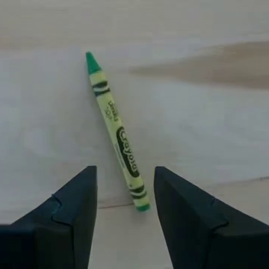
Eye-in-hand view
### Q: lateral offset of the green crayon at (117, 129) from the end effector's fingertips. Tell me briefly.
Close to 0.4cm to the left.

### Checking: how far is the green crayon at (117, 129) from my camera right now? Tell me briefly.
Depth: 13.3cm.

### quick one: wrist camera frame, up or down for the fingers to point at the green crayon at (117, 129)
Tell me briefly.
That's a move up.

